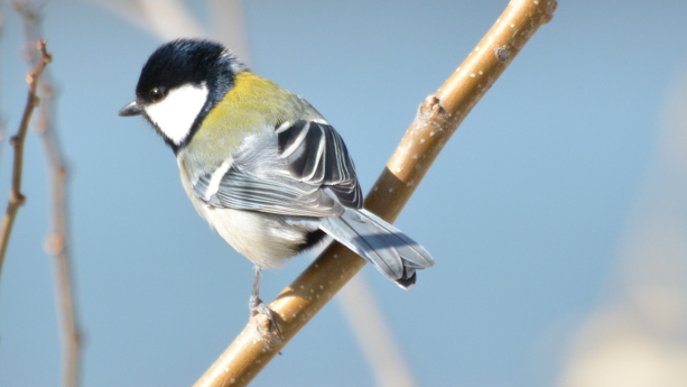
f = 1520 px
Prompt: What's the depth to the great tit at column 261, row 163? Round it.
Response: The depth is 55 cm.

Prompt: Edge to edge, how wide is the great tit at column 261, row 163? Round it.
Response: Roughly 6 cm.

